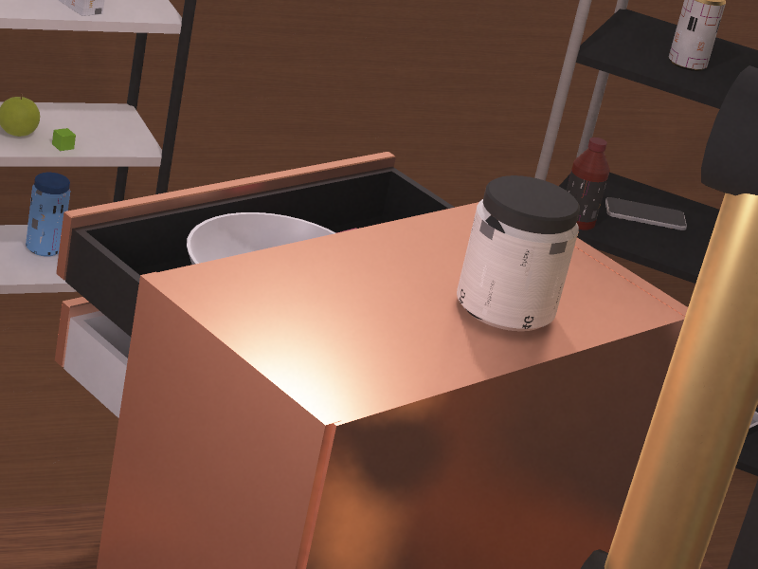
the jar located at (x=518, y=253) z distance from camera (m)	1.49
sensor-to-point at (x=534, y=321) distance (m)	1.53
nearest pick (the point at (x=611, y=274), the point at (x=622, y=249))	point at (x=611, y=274)
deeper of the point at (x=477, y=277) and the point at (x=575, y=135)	point at (x=575, y=135)
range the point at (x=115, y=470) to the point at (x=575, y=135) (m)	3.00
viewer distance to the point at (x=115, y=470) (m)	1.58
